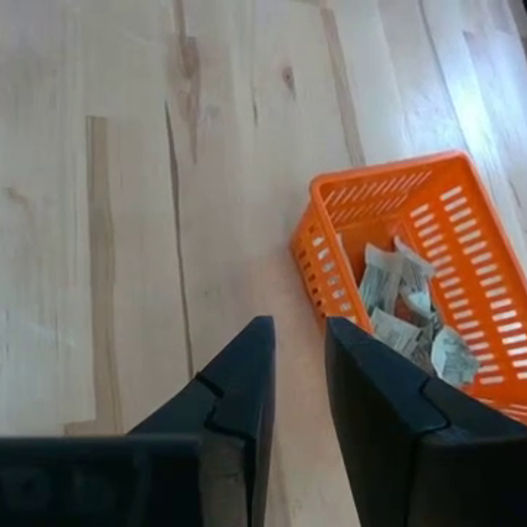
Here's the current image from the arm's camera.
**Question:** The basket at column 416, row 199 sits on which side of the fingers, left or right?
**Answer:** right

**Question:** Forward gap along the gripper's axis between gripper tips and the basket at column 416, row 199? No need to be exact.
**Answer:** 20 cm

